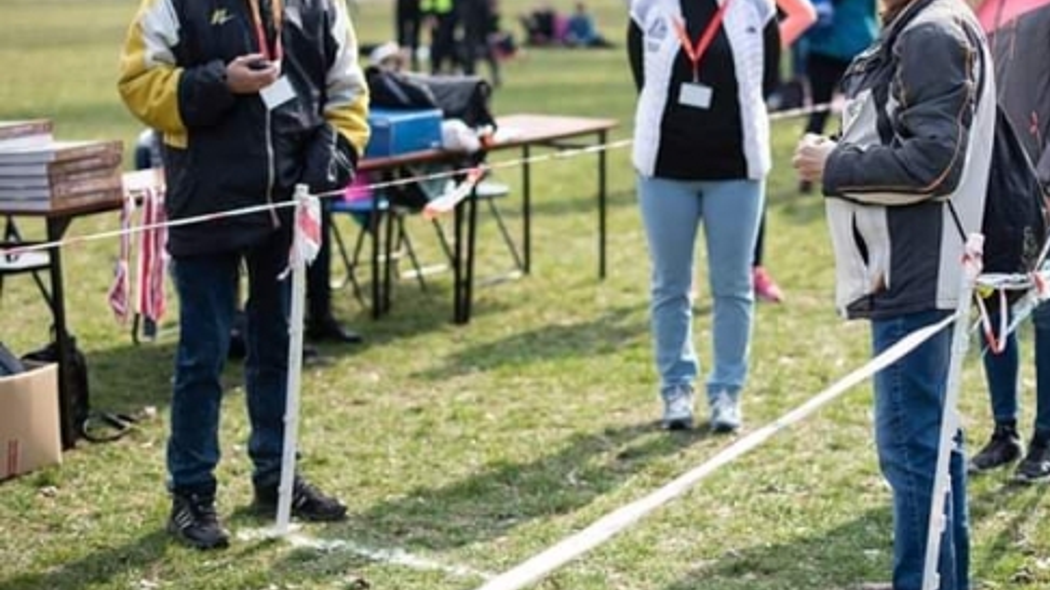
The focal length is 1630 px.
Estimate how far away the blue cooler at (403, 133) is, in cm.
785.9
